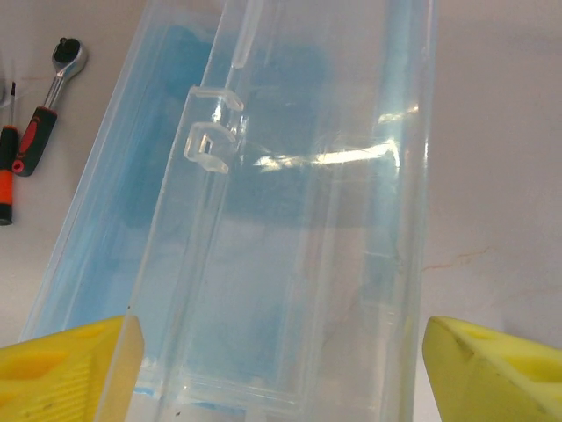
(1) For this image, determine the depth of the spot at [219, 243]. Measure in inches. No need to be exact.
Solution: 11 in
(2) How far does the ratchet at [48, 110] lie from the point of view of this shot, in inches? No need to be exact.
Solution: 13 in
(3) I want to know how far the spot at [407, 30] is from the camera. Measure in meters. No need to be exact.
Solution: 0.36 m
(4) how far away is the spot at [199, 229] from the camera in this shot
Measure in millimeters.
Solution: 288 mm
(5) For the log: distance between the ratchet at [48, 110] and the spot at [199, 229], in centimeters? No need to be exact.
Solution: 19 cm
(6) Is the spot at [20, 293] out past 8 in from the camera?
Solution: yes
